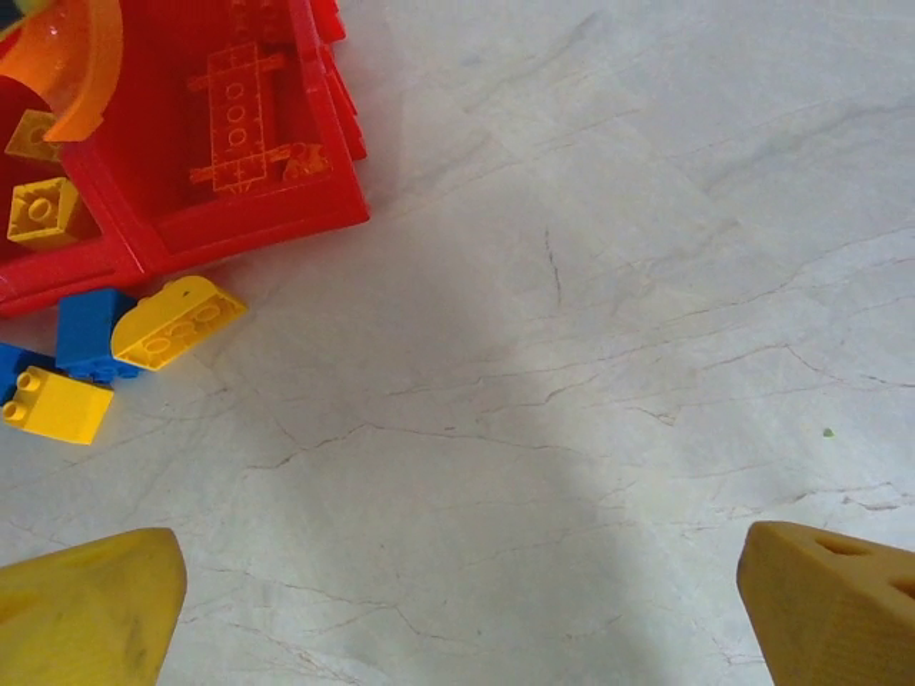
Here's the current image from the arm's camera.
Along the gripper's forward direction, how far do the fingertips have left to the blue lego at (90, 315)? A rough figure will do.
Close to 20 cm.
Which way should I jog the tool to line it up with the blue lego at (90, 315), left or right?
Looks like left.
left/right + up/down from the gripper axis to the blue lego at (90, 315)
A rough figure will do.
You'd move 19 cm left and 4 cm down.
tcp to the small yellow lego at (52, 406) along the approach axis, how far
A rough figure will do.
Approximately 18 cm.
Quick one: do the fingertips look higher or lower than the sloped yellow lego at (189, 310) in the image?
The fingertips are lower in the image.
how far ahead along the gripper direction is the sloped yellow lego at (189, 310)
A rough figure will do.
Looks like 19 cm.
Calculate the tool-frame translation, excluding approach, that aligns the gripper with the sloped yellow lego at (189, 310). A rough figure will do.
Shift 14 cm left and 4 cm down.
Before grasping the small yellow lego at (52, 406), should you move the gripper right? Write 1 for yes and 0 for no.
0
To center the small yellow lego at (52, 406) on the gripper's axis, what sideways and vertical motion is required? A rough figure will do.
It's 21 cm left and 8 cm down.
